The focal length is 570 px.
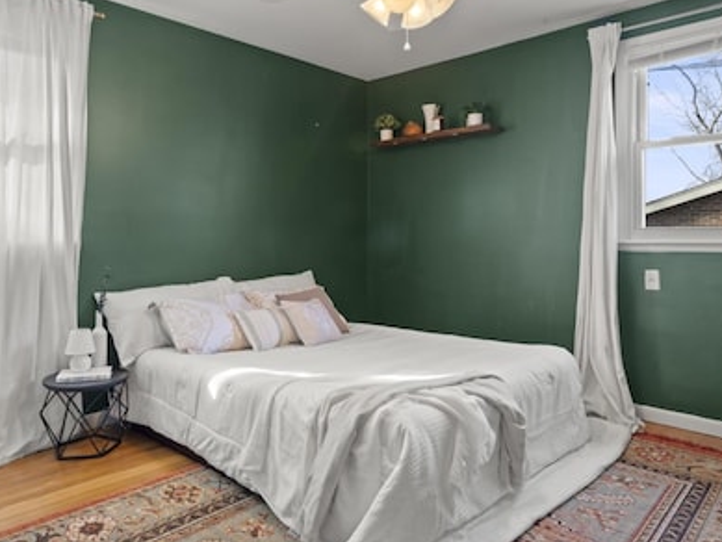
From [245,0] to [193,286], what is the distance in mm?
1778

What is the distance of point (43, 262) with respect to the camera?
294 centimetres

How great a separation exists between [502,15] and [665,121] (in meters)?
1.20

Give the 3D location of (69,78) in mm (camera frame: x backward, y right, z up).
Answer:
(-3055, -1622, 1068)

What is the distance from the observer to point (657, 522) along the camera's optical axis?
2350 mm

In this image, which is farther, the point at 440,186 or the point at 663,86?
the point at 440,186

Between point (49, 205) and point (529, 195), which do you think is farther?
point (529, 195)

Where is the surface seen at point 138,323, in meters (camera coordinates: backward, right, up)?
(-3.19, -1.28, -0.30)

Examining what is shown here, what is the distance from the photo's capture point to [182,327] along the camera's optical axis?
10.2ft

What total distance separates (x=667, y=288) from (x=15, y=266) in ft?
12.2

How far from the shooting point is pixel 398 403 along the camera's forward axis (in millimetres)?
2069

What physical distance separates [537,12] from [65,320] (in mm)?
3359

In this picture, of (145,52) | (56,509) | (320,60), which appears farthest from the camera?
(320,60)

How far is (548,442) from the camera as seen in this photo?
2.77 meters

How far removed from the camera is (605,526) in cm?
231

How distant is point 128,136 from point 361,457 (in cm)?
251

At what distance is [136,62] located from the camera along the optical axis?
136 inches

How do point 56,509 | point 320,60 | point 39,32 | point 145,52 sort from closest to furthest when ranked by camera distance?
point 56,509, point 39,32, point 145,52, point 320,60

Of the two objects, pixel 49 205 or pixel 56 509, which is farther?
pixel 49 205

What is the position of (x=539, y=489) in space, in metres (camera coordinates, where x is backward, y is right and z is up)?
(-2.55, 0.78, -0.96)

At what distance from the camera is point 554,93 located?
3915 millimetres

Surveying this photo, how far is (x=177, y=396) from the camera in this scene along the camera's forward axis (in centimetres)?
285

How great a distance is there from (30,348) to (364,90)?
11.2 feet
